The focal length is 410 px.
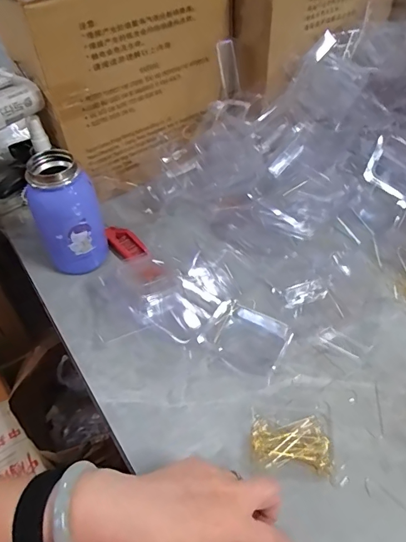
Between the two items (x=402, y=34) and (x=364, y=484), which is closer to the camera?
(x=364, y=484)

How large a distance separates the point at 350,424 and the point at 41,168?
0.421 m

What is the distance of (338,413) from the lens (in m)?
0.397

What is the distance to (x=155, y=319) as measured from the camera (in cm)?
47.1

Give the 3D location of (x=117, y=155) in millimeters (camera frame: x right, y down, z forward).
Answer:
(-125, -167, 599)

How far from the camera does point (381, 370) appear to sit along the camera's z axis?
16.88 inches

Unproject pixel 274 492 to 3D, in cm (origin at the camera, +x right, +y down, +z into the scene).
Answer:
(5.5, 17.0, 31.7)

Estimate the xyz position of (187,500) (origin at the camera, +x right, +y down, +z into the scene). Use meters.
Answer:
(-0.011, 0.159, 0.286)

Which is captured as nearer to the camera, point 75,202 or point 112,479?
point 112,479

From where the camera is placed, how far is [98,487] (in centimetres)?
28.6

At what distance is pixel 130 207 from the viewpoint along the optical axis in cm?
62.4

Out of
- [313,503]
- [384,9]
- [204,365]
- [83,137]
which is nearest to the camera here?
[313,503]

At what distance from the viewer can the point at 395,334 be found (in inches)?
18.16

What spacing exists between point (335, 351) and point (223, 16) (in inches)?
18.48

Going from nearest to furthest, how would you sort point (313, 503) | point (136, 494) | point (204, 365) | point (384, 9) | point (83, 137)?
point (136, 494) → point (313, 503) → point (204, 365) → point (83, 137) → point (384, 9)

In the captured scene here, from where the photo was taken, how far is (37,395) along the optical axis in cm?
74.2

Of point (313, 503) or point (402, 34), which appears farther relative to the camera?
point (402, 34)

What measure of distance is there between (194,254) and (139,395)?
20.2 cm

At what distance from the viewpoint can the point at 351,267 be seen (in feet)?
1.701

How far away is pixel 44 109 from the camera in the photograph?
1.720ft

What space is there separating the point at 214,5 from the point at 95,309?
430 millimetres

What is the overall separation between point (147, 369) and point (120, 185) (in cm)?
29.8

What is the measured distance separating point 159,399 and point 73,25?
1.374 feet
